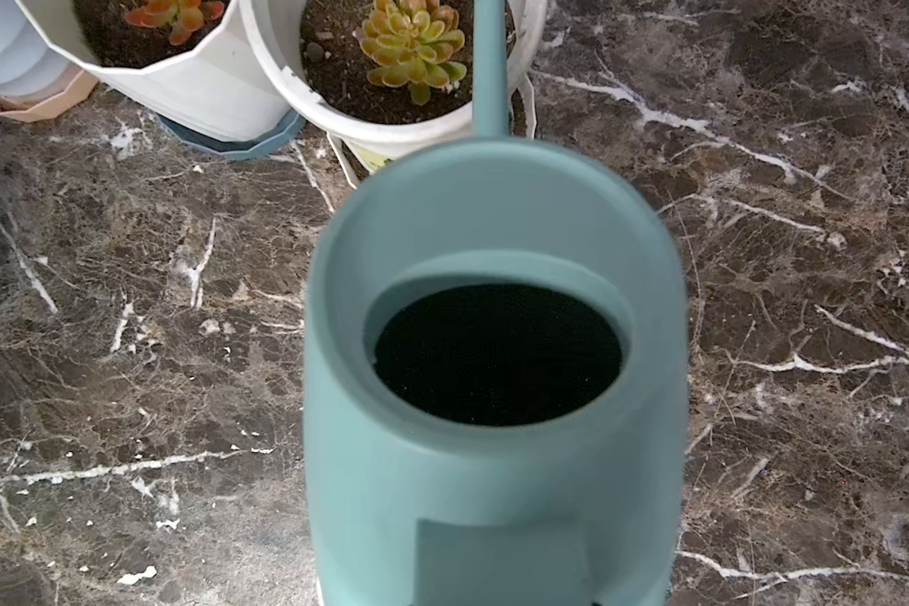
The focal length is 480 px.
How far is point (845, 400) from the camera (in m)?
0.40
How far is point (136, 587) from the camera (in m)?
0.38
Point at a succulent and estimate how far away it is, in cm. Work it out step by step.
Position in the image: (411, 36)
Edges: (371, 58), (459, 29)
Size in pixels = sqrt((459 - 371)^2 + (58 - 29)^2) = 93 px
True size: about 5.6 cm
Depth = focal length * true size / size in pixels = 480 * 5.6 / 93 = 28.9 cm
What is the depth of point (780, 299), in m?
0.41
